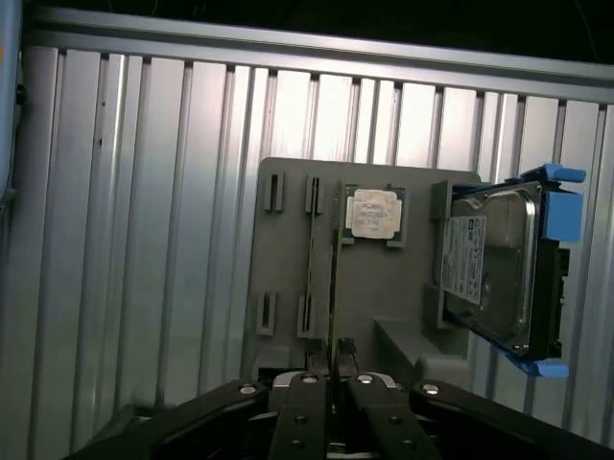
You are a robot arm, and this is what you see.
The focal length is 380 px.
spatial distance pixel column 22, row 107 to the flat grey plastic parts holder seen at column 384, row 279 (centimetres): 37.4
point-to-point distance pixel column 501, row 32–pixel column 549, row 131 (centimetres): 102.6
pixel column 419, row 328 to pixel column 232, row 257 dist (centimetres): 18.8
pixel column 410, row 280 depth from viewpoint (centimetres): 35.2
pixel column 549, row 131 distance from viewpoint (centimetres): 35.9
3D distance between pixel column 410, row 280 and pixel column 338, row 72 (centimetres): 20.7
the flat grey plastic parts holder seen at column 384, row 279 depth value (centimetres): 35.2
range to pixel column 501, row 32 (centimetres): 115.7
